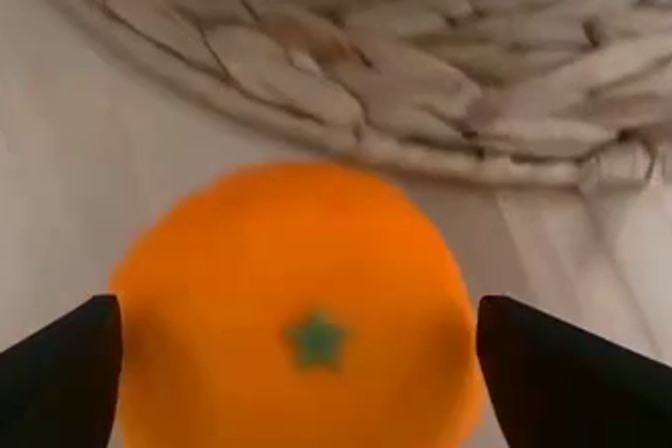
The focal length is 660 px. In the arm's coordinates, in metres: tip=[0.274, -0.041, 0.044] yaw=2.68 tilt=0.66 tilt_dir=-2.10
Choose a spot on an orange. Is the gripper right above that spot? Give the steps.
Orange: pixel (301, 424)
Where the gripper would land: (313, 317)
Gap right in the image ≈ -0.003 m
Gap up in the image ≈ -0.017 m
Image right, in the arm's axes = (cos(yaw), sin(yaw)) = (cos(2.68), sin(2.68)) = (-0.895, 0.445)
Image up, in the arm's axes = (-sin(yaw), cos(yaw)) = (-0.445, -0.895)
Move = gap right * image right + gap up * image up = -0.003 * (-0.895, 0.445) + (-0.017) * (-0.445, -0.895) = (0.010, 0.014) m
New position = tip + move = (0.274, -0.041) + (0.010, 0.014) = (0.284, -0.027) m
Length of the move = sqrt(0.010^2 + 0.014^2) = 0.017 m
Lined up (within 0.02 m)? 0.017 < 0.02, so yes
